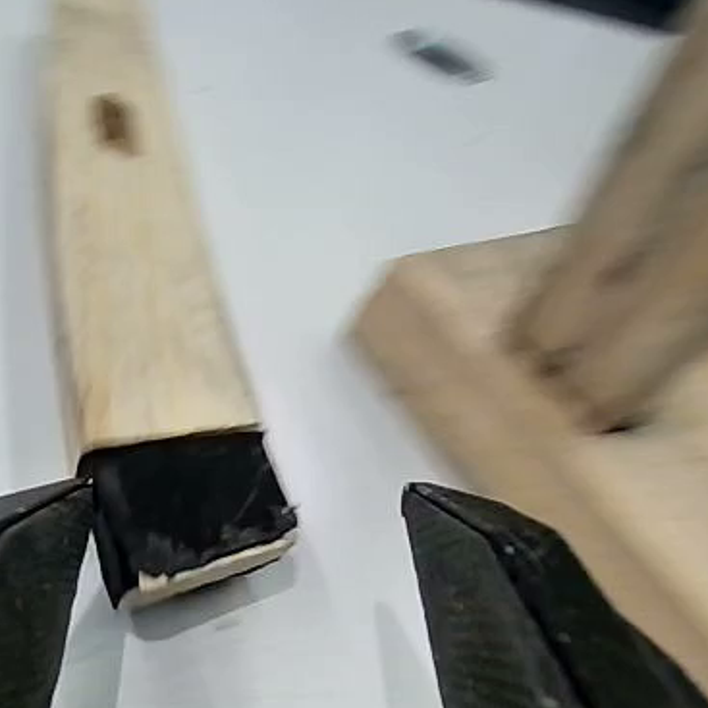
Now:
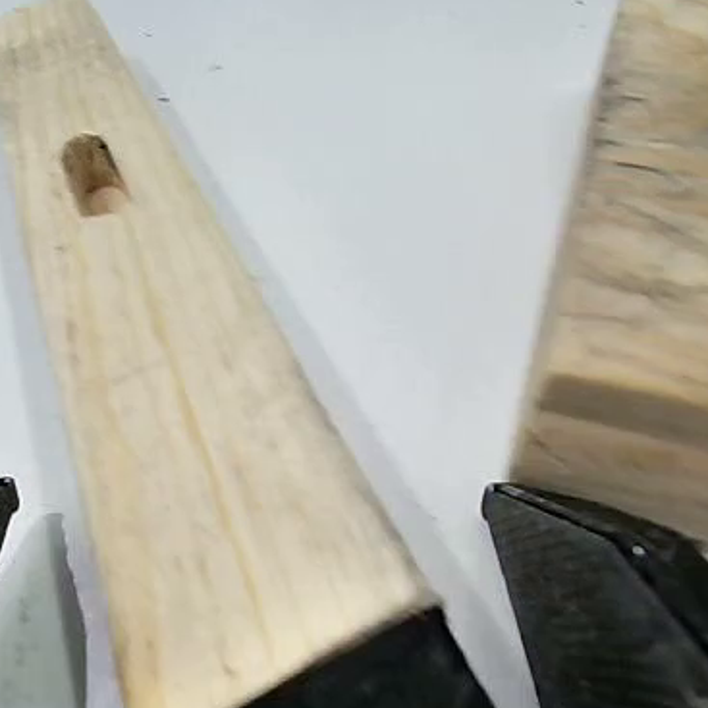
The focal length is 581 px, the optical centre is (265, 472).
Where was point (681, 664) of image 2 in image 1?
on the gripper
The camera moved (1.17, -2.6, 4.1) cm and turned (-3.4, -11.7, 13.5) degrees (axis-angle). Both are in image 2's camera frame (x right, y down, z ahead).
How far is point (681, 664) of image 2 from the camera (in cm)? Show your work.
In image 1: it moves with the camera, so can't triangulate
Estimated depth ≈ 5.6 cm
